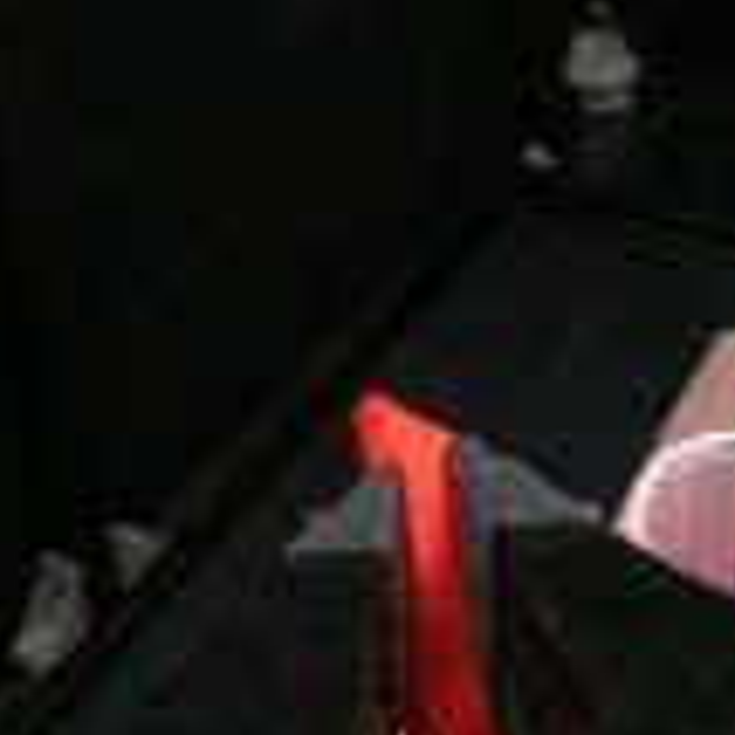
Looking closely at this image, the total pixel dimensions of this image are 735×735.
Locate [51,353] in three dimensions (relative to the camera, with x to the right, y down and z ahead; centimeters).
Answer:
(-14.6, -0.5, 50.5)

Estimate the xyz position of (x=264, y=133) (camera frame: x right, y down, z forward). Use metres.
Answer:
(-0.056, -0.097, 0.595)

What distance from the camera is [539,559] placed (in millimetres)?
107

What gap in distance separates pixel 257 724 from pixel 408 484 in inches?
2.25

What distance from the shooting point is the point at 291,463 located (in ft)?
2.119

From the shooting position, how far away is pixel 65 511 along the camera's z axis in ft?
1.743

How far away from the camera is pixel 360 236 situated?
687 millimetres

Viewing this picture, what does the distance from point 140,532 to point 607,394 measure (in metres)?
0.281

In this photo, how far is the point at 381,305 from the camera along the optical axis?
70.4 cm

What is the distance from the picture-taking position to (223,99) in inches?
22.24

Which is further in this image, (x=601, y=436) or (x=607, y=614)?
(x=601, y=436)

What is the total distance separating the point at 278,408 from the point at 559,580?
0.546 metres

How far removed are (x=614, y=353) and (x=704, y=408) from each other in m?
0.077

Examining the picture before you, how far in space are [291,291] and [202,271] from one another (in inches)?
3.02

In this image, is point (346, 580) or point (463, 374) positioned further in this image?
point (463, 374)

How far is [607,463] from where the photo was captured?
60.6 cm

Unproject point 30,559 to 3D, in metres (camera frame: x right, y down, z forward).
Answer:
(-0.163, 0.070, 0.528)

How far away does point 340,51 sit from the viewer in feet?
2.084

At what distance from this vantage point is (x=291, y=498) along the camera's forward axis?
2.056 ft

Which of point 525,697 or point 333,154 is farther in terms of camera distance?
point 333,154

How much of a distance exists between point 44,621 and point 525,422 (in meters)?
0.282
